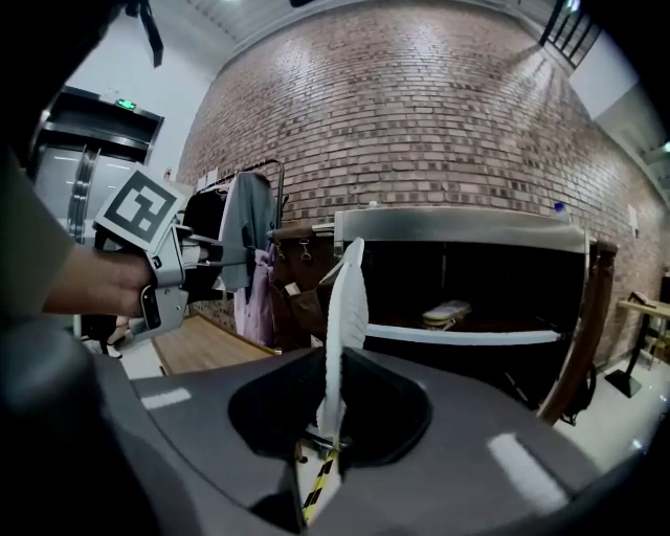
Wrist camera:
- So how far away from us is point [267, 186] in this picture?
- 0.808 m
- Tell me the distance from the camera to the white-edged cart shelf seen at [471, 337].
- 0.305 m
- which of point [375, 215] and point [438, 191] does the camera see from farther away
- point [438, 191]
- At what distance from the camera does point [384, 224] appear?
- 0.349 m
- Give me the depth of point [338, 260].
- 0.398 m
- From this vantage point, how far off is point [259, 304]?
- 0.628 m
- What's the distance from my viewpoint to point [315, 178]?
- 0.907 m
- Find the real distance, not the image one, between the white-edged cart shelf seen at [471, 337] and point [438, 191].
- 0.718 m
